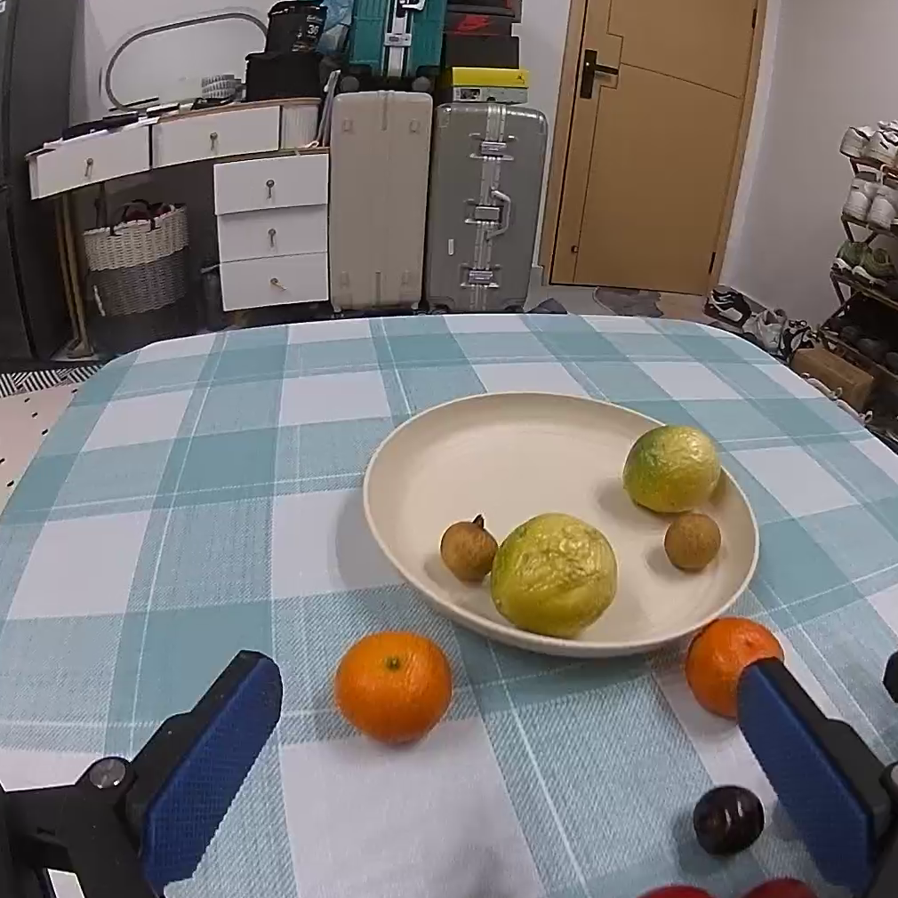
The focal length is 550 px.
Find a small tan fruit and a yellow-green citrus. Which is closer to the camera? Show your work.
Small tan fruit: pixel (466, 549), depth ≈ 27.8 cm
Yellow-green citrus: pixel (555, 569), depth ≈ 23.7 cm
Comparison: 23.7 < 27.8
Closer: yellow-green citrus
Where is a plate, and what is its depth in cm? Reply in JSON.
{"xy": [515, 457], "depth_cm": 38.8}
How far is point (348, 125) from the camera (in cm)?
143.4
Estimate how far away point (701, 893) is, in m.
0.15
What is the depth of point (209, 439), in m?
0.38
